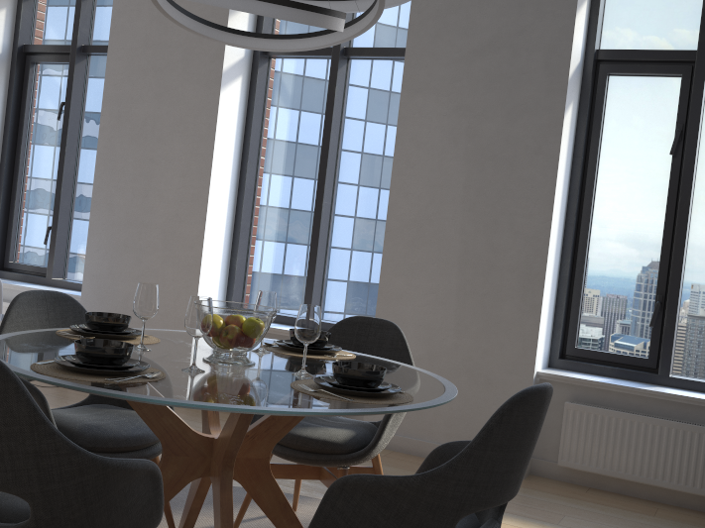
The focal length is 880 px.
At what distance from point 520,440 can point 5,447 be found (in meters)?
1.22

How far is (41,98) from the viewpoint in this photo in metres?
7.15

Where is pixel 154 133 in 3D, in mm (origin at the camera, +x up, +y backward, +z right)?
(905, -6075, -1370)

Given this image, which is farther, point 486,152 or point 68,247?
point 68,247

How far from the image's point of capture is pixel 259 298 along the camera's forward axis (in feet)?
10.3

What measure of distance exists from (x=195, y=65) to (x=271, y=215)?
3.74ft

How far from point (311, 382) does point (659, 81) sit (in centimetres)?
344

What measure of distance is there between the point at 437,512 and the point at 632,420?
2.88 metres

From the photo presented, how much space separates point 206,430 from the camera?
9.73 ft

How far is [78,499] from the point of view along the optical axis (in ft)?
6.52

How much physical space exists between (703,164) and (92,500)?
410 cm

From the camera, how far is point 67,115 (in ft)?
22.5

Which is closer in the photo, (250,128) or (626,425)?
(626,425)

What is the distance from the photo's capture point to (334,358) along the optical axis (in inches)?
127

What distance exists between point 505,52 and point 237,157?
6.75ft

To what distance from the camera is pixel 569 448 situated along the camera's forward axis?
4.85m

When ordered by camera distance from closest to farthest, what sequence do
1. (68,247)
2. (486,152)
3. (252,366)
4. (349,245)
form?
(252,366) → (486,152) → (349,245) → (68,247)

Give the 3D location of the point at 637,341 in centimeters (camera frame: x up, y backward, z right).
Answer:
(-45, -512, 166)

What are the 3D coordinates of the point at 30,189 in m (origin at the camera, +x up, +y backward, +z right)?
(0.61, -7.17, -2.63)

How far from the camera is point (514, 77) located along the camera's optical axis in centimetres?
500

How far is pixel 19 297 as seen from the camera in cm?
321

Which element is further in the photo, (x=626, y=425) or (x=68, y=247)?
(x=68, y=247)

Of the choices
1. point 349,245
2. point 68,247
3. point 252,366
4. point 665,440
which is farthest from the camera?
point 68,247
